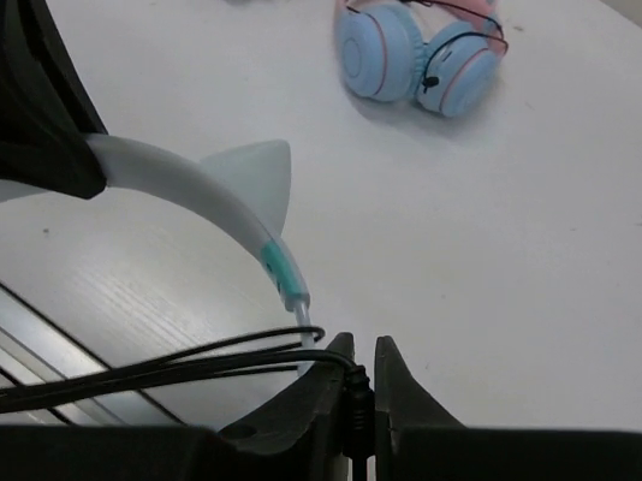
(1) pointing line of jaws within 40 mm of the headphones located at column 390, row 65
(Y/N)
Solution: N
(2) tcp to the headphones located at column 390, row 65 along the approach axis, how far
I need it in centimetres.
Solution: 32.4 cm
